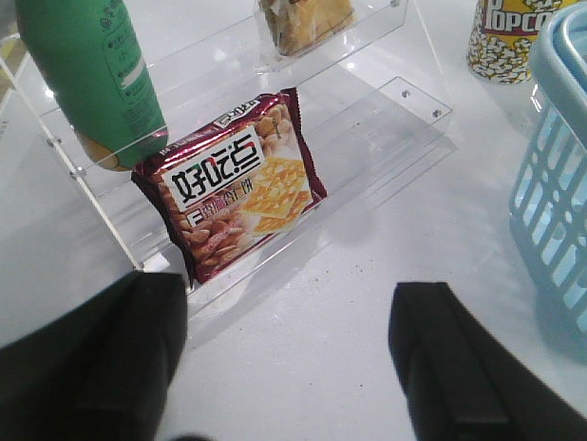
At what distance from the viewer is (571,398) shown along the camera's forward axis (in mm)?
348

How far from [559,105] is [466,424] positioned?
0.878 ft

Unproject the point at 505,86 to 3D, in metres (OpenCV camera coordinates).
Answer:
(0.252, -0.159, 0.550)

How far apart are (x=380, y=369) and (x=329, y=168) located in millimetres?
210

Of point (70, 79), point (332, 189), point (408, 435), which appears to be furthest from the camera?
point (332, 189)

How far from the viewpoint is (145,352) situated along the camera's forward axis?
86mm

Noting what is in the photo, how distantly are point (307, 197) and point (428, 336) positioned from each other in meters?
0.33

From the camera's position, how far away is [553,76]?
0.28 m

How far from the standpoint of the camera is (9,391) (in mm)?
68

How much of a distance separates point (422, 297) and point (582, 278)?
0.29 m

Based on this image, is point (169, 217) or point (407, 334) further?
point (169, 217)

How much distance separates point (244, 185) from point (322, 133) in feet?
0.59

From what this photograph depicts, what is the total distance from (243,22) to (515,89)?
0.35 meters

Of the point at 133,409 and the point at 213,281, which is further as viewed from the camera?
the point at 213,281

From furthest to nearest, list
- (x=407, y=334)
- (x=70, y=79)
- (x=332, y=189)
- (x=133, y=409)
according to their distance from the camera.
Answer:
(x=332, y=189) > (x=70, y=79) > (x=407, y=334) > (x=133, y=409)

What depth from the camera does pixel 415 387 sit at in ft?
0.30

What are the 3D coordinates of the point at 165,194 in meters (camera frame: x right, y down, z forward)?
(-0.092, -0.019, 0.336)

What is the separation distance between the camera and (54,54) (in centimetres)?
27.8

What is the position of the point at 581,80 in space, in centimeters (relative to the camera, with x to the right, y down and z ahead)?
(16.9, -8.2, 27.2)

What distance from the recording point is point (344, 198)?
46.3 cm

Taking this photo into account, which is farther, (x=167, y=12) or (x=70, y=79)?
(x=167, y=12)

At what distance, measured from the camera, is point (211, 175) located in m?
0.35

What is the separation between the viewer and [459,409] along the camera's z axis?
2.90 inches
